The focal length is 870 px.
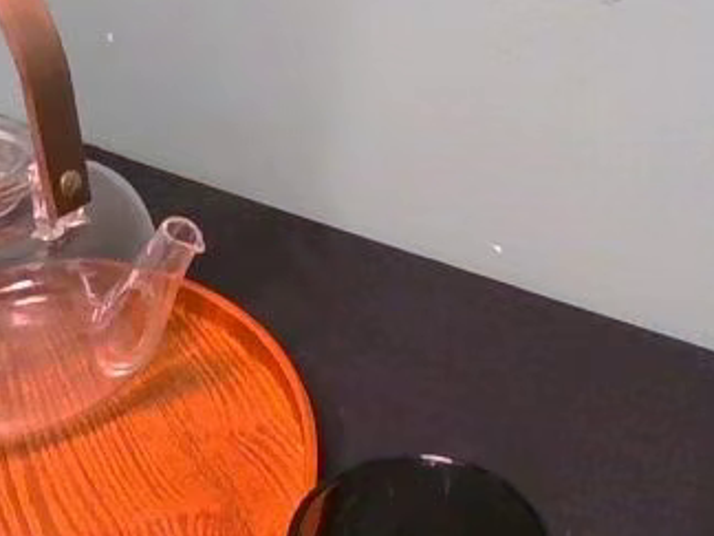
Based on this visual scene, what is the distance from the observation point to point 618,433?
33.4 cm

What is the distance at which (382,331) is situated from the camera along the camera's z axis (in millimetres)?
405

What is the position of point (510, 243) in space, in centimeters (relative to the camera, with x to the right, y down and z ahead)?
(7.9, -1.2, 44.7)

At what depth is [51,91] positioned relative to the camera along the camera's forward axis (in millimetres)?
293

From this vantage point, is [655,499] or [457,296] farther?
[457,296]

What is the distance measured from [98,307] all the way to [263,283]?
142mm

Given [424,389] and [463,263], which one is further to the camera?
[463,263]

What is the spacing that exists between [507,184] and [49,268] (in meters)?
0.225

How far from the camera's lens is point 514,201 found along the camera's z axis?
43.8 centimetres

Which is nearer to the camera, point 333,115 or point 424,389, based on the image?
point 424,389

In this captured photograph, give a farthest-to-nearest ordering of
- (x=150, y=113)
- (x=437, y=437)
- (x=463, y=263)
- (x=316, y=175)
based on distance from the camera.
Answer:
(x=150, y=113), (x=316, y=175), (x=463, y=263), (x=437, y=437)

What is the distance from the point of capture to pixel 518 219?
44.0 cm

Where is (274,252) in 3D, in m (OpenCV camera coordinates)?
(-0.044, -0.008, 0.482)

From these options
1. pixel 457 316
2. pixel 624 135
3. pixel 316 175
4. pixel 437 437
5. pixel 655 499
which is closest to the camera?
pixel 655 499

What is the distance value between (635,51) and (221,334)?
0.218m

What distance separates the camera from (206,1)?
0.520 metres

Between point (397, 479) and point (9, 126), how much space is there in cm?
21.2

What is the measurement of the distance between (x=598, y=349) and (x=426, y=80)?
16.1 cm

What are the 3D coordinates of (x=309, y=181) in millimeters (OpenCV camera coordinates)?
(-27, -50, 521)

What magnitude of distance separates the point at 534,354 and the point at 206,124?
10.86 inches

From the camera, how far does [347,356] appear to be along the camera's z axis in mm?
388

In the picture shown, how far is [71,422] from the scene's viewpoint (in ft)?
1.081

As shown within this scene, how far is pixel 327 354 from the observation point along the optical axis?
390 millimetres
